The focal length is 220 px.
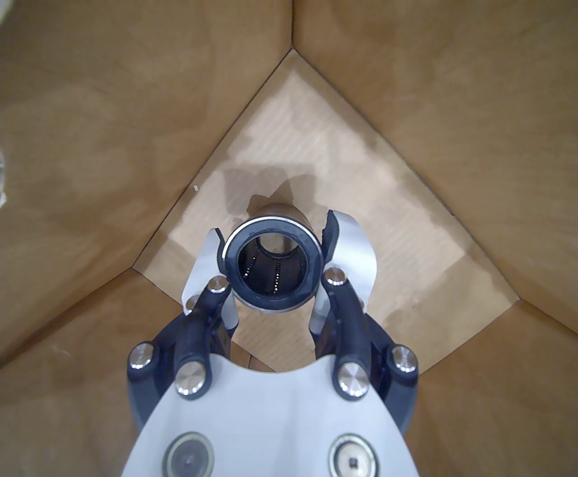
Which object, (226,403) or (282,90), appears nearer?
(226,403)

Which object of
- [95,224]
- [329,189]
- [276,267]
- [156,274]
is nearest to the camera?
[95,224]

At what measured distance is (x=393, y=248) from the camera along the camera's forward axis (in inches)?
6.73

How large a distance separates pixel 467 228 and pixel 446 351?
0.13 m

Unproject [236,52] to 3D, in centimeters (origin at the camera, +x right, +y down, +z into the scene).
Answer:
(-1.9, -7.6, 8.9)

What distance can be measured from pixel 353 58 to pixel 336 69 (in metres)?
0.02

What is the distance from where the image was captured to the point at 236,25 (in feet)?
0.25

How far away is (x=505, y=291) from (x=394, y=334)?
107 millimetres

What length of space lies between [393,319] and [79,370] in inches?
9.02

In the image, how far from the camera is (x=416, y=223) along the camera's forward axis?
16.4 cm

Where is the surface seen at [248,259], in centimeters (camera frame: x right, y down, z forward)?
(-1.9, 1.7, 12.5)

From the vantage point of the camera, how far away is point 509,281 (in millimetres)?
168

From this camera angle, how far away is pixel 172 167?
0.12 meters

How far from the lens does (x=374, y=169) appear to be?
0.507ft

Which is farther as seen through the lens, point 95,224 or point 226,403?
point 95,224

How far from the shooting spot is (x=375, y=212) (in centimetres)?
16.4

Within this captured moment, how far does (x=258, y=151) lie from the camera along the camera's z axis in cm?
15.6

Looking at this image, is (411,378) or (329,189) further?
(329,189)

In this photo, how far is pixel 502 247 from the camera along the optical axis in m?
0.14

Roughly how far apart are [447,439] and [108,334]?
269 mm

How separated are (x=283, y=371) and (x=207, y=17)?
0.848ft

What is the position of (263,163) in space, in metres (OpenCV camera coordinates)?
(-0.013, -0.048, 0.158)

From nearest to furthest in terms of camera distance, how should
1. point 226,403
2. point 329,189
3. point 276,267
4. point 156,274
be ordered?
point 226,403 < point 276,267 < point 329,189 < point 156,274
